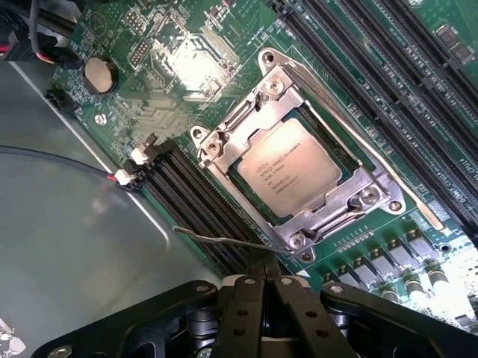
Edge to edge, the cpu spans 4 cm.
The straight-line distance between the coin battery at (99,74) and the green motherboard at (187,60) is 6 cm.
